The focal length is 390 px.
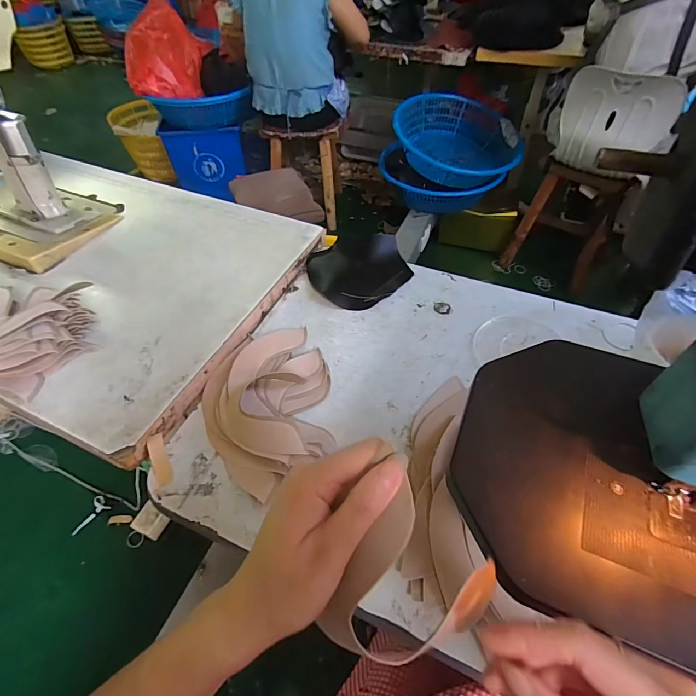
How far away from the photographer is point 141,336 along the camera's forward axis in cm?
59.5

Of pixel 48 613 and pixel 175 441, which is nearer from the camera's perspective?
pixel 175 441

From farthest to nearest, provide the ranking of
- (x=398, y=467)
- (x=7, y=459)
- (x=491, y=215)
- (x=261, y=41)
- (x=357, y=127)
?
(x=357, y=127)
(x=491, y=215)
(x=261, y=41)
(x=7, y=459)
(x=398, y=467)

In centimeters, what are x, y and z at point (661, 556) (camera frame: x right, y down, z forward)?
(20.8, 13.9, 26.1)

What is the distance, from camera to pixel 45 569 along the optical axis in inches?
43.23

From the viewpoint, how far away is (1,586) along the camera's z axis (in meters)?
1.07

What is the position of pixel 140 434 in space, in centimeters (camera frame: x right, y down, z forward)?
(-26.1, 10.8, 49.4)

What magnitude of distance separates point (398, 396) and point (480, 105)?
5.771 ft

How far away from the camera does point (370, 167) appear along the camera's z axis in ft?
7.92

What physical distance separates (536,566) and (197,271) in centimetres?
64.9

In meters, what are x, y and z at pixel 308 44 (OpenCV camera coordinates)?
(-0.149, -1.140, 1.472)

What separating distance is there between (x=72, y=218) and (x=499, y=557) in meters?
0.93

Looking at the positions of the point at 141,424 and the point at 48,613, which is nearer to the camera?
the point at 141,424

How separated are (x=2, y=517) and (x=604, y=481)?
1520 mm

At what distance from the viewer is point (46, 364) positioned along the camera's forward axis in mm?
560

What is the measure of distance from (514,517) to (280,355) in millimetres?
383

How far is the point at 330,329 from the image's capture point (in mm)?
637

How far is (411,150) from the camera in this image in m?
1.60

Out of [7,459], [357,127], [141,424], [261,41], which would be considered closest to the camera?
[141,424]

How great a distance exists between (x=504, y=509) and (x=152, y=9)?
223.6cm

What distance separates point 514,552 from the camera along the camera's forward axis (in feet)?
0.88

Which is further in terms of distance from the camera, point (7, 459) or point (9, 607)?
point (7, 459)

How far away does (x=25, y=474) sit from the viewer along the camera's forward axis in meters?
1.22
